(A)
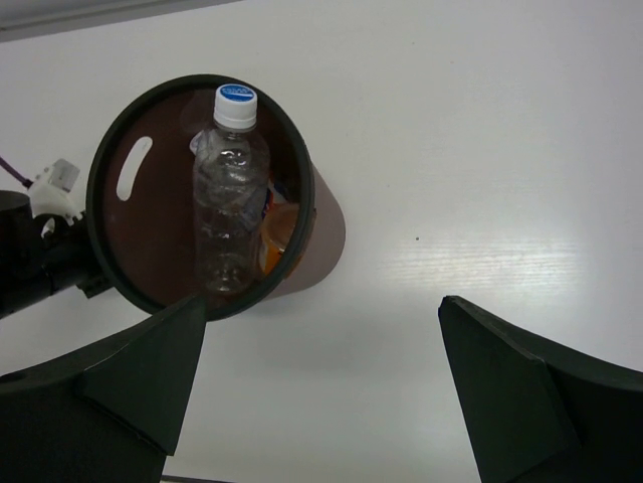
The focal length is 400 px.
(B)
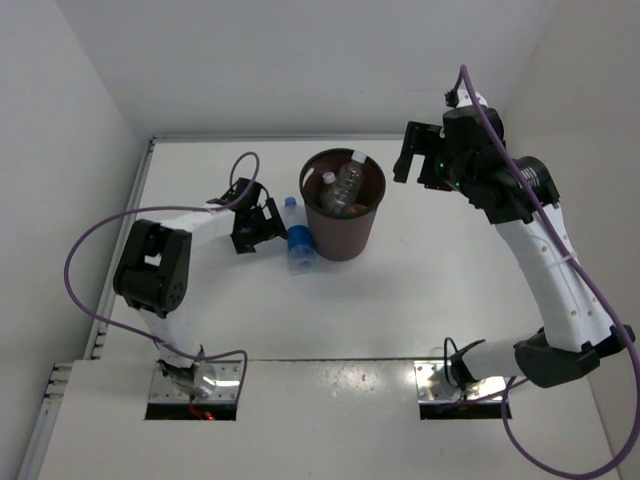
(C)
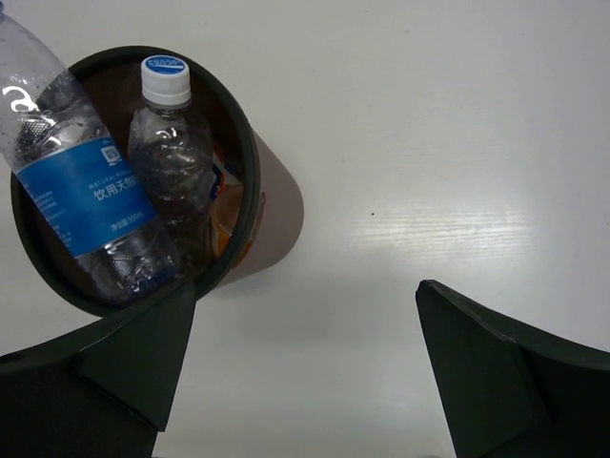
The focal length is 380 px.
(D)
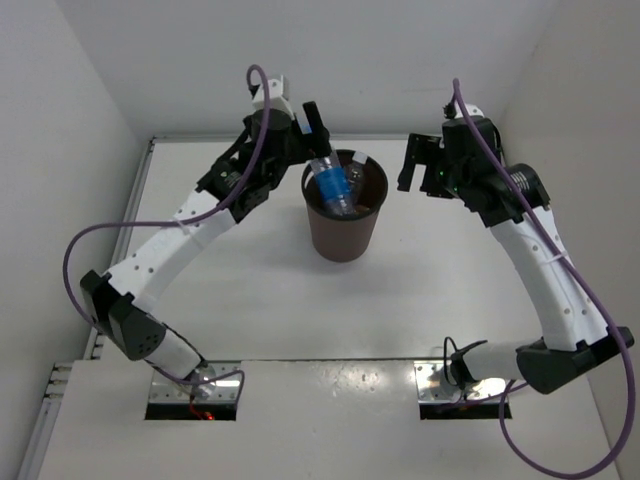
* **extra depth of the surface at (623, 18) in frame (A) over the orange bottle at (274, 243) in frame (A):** 12.2 cm
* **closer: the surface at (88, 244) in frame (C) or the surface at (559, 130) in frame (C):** the surface at (88, 244) in frame (C)
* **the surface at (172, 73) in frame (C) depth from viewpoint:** 24.0 cm
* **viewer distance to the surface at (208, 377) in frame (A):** 54.8 cm
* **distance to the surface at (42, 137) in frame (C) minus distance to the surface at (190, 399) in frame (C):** -27.5 cm
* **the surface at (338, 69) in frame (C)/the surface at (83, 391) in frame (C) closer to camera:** the surface at (83, 391) in frame (C)
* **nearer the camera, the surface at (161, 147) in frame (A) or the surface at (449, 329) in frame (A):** the surface at (449, 329) in frame (A)
